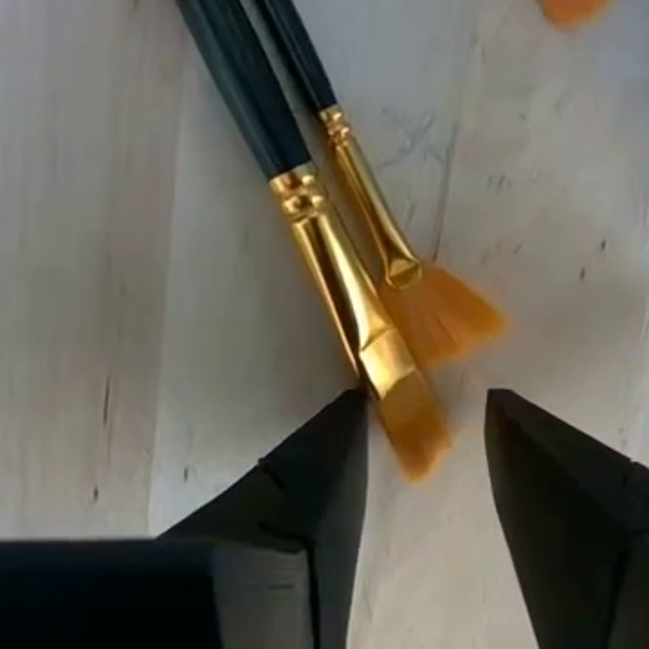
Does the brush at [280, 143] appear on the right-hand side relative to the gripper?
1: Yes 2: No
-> 2: No
